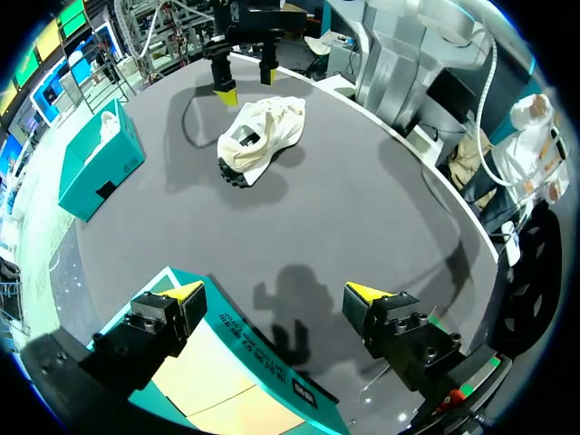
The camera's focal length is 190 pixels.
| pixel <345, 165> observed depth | 427 millimeters. |
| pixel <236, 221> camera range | 373 millimeters. |
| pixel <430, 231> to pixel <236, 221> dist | 452 millimeters. |
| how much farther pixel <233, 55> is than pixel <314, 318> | 422 millimeters. |
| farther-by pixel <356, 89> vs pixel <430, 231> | 401 millimeters. |
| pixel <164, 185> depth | 406 millimeters. |
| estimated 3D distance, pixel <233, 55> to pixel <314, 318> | 1169 millimeters. |
